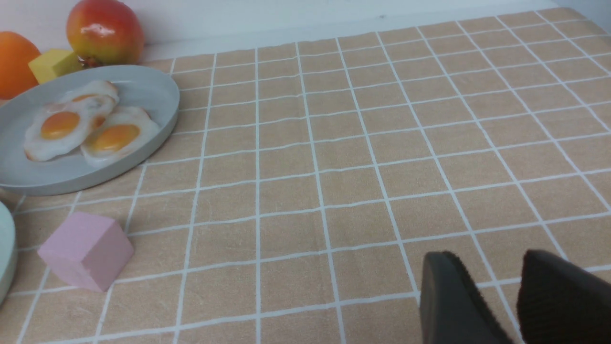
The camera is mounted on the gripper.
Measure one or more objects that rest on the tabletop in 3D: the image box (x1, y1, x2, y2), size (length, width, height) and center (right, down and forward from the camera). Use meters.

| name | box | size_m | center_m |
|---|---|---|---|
| pink cube | [38, 212, 134, 292] | [0.036, 0.035, 0.034] | [-0.139, 0.054, 0.284] |

